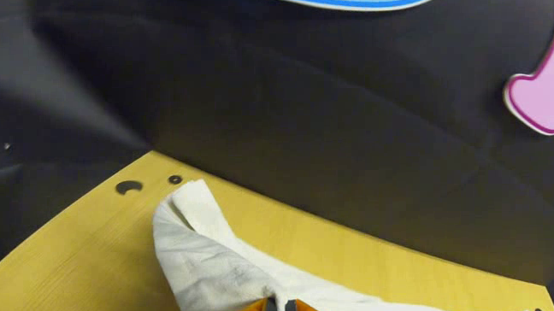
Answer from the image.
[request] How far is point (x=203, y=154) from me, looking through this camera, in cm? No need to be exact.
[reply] 44 centimeters
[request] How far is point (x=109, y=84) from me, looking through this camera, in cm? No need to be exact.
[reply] 38 centimeters
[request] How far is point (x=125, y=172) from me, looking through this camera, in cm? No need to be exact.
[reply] 43 centimeters
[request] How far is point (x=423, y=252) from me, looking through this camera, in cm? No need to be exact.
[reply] 44 centimeters
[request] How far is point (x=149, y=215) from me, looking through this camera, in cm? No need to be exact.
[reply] 36 centimeters
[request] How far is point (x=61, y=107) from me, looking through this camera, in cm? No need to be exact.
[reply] 38 centimeters
